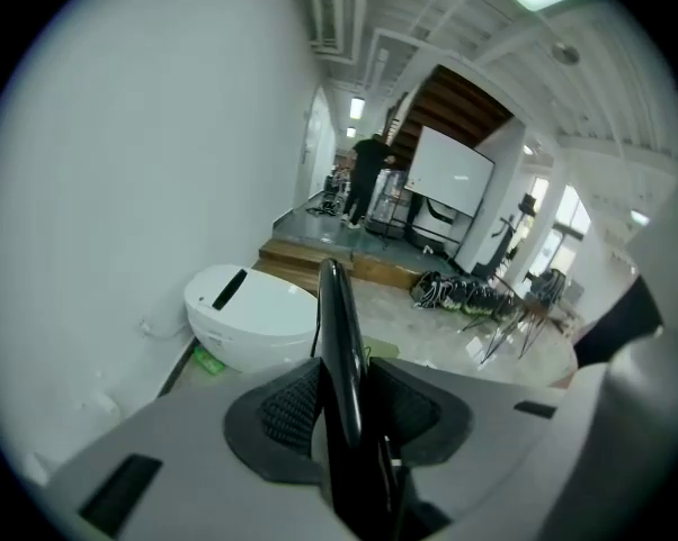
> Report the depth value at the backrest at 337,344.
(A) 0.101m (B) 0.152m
A
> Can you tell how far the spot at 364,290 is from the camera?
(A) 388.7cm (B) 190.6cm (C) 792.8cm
B
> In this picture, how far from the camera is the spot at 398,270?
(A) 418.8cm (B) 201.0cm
B
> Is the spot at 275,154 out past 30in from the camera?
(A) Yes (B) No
A
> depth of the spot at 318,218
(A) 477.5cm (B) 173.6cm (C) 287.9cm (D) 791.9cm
C
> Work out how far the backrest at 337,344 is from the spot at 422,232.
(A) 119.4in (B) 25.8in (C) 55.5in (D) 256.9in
A
